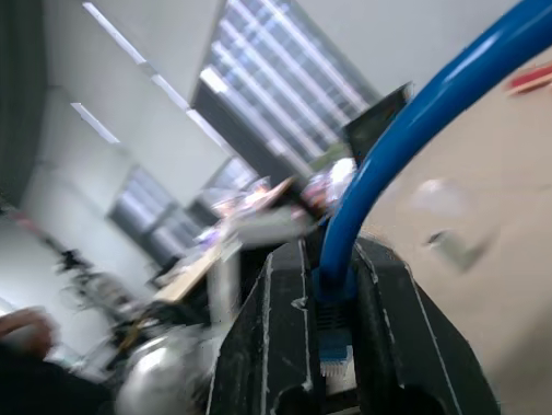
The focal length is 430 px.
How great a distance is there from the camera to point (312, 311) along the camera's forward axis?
0.221 ft

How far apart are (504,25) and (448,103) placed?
0.035 ft

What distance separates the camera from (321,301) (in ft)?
0.26

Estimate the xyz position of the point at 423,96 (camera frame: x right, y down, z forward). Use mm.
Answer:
(20, -15, 57)

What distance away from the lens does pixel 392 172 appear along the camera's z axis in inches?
2.42

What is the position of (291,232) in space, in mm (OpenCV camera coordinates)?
(7, 12, 201)

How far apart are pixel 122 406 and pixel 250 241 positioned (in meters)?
0.19

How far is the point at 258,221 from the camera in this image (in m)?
0.20

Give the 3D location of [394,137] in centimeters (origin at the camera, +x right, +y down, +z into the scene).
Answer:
(1.7, -1.0, 6.0)

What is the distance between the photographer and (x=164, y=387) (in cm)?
29.5

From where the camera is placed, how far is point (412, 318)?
0.07 metres

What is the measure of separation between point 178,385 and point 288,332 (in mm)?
264

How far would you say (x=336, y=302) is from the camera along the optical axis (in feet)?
0.26

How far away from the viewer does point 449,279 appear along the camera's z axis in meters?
0.33

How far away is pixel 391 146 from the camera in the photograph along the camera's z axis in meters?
0.06

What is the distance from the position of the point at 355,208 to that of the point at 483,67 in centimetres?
2.6

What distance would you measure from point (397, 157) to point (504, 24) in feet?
0.07

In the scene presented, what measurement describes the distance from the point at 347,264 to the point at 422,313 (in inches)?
0.60
